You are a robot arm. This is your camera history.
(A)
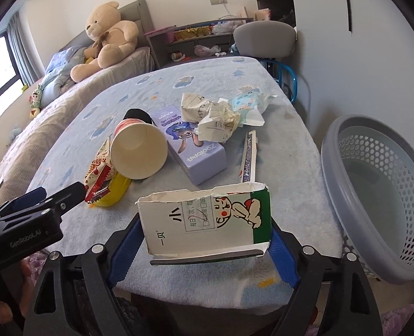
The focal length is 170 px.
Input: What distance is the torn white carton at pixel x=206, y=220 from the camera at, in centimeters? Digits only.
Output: 9.3
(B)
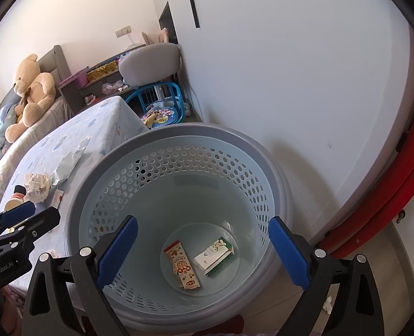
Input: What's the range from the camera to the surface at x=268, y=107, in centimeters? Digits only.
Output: 25.8
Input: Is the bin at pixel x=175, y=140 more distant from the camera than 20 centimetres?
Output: Yes.
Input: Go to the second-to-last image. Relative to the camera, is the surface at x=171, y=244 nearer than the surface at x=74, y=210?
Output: Yes.
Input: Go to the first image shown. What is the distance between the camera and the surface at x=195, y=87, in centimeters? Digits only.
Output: 37.0
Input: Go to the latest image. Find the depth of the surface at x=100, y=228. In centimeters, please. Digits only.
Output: 19.9
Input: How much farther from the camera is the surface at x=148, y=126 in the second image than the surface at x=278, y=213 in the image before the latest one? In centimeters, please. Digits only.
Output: 69.8
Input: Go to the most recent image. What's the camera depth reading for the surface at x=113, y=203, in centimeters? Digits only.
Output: 23.8
